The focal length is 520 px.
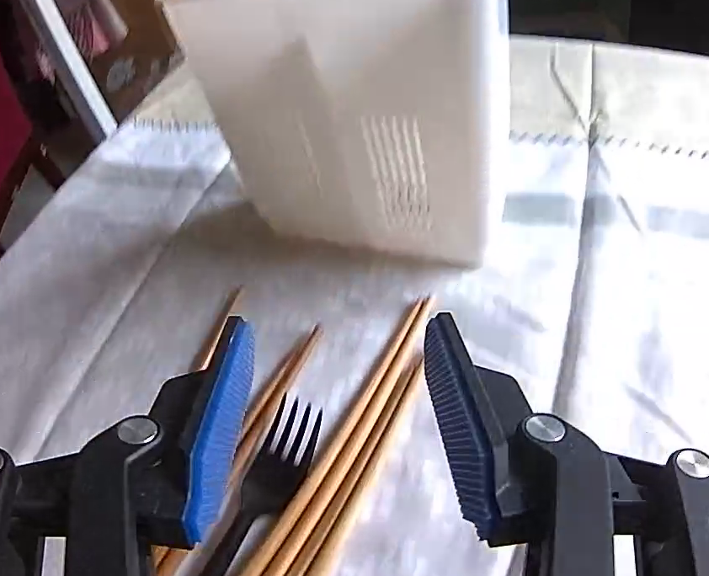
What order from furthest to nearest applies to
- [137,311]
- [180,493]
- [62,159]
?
1. [62,159]
2. [137,311]
3. [180,493]

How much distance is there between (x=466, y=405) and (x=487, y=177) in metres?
0.15

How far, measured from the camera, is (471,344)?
0.24 metres

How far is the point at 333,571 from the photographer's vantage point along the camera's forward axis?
189mm

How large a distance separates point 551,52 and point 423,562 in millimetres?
369

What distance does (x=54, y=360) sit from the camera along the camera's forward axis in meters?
0.28

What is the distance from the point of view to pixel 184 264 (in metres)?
0.30

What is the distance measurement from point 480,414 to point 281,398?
0.16 meters

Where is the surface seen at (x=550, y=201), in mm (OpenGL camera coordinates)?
(111, 46, -277)

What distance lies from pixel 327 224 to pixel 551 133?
15.9cm

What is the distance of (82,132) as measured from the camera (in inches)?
72.60

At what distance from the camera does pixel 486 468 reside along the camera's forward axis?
0.259 feet

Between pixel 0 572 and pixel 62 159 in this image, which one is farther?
pixel 62 159

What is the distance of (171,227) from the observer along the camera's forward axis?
0.33 metres

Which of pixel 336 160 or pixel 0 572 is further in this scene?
pixel 336 160

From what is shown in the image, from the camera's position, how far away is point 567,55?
0.36 meters

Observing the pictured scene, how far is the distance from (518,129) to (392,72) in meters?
0.17

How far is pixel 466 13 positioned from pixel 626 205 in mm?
166

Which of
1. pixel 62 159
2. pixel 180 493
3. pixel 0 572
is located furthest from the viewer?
pixel 62 159

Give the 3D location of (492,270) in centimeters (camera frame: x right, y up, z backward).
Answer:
(7.0, 0.8, -25.9)

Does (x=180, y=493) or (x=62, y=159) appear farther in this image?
(x=62, y=159)

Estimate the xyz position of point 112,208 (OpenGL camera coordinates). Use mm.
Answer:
(-178, 54, -350)

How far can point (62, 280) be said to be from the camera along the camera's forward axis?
0.32 metres
